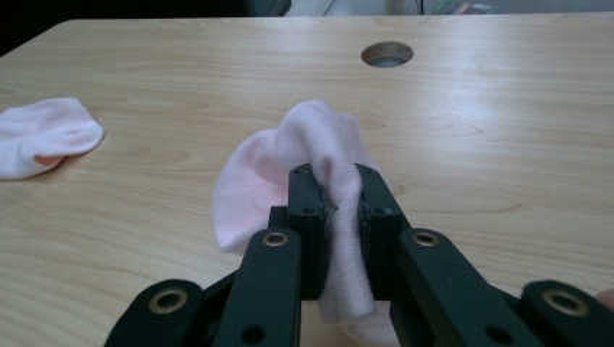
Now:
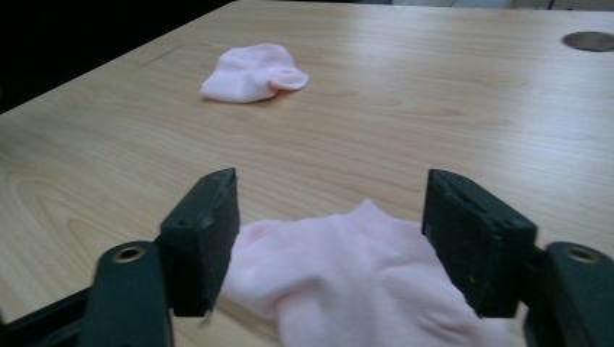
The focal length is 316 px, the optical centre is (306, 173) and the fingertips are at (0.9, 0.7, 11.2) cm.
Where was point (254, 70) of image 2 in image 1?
[32, 135]
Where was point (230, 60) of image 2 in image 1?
[4, 125]
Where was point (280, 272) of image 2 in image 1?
out of view
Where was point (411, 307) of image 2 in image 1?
out of view
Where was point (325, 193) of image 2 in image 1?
[71, 300]
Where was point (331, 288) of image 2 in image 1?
out of view
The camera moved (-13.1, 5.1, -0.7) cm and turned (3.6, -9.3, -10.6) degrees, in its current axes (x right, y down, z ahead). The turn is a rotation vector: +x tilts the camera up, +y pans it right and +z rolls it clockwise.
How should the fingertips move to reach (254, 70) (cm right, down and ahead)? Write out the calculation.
In image 1: (32, 135)
Lens distortion: small
Without the rotation = (32, 135) rotated by (-3.6, 9.3, 10.6) degrees = (121, 119)
Disparity in x = 121 - 254 = -133 px
Pixels from centre = 121 - 306 = -185 px
Depth = (focal length · move right - pixels from centre · move ahead) / disparity = (316 · (-13.1) - (-185) · (-0.7)) / (-133) = (-4139.6 - 129.5) / (-133) = -4269.1 / (-133) = 32.1 cm
Right of the camera = (x - centre x) · depth / focal length = (254 - 306) · 32.1 / 316 = -5.3 cm
Down from the camera = (y - centre y) · depth / focal length = (70 - 173) · 32.1 / 316 = -10.5 cm
From the fingertips = (right, down, depth) - fingertips = (-5.3, -10.5, 32.1) - (0.9, 0.7, 11.2) = (-6.2, -11.2, 20.9) cm
Between the fingers? no
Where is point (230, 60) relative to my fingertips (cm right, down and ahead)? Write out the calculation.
In image 1: (4, 125)
Lens distortion: small
Without the rotation = (4, 125) rotated by (-3.6, 9.3, 10.6) degrees = (102, 107)
Disparity in x = 102 - 230 = -128 px
Pixels from centre = 102 - 306 = -204 px
Depth = (focal length · move right - pixels from centre · move ahead) / disparity = (316 · (-13.1) - (-204) · (-0.7)) / (-128) = (-4139.6 - 142.8) / (-128) = -4282.4 / (-128) = 33.5 cm
Right of the camera ≈ -8.0 cm
Down from the camera ≈ -12.1 cm
From the fingertips = (right, down, depth) - fingertips = (-8.0, -12.1, 33.5) - (0.9, 0.7, 11.2) = (-8.9, -12.8, 22.3) cm
Between the fingers? no
